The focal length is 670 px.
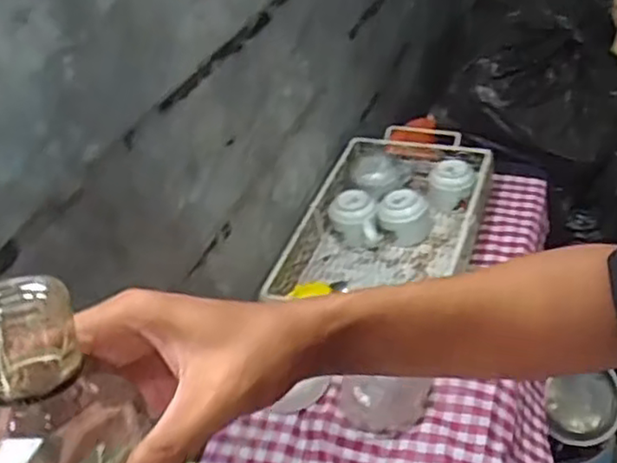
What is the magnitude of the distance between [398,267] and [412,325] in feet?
2.29

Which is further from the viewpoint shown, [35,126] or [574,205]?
[574,205]

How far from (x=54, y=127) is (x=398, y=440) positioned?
1.719 ft

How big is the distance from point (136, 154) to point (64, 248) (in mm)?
123

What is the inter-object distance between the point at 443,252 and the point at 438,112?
32.4cm

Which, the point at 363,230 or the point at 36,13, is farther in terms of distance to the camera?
the point at 363,230

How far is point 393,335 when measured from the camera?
35.2 cm

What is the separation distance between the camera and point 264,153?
3.103 ft

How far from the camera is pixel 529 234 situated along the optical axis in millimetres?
1078

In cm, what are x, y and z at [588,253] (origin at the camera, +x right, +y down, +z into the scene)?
(18.0, 1.5, 40.9)

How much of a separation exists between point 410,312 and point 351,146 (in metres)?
0.87

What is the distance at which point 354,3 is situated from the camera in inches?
46.21

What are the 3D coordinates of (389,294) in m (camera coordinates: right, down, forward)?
(0.045, 0.034, 0.362)

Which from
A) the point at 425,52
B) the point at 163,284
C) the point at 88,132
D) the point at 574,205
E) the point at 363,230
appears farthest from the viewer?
the point at 425,52

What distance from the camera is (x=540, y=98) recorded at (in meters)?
1.20

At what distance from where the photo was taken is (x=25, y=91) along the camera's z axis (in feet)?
1.83

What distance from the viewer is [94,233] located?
25.34 inches

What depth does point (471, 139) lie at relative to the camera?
1.20 m

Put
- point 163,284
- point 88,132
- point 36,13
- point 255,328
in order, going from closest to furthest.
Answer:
point 255,328
point 36,13
point 88,132
point 163,284

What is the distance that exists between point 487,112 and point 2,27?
0.83 metres

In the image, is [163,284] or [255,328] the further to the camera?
[163,284]

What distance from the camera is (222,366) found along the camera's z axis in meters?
0.29

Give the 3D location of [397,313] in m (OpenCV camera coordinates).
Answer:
(0.048, 0.043, 0.352)
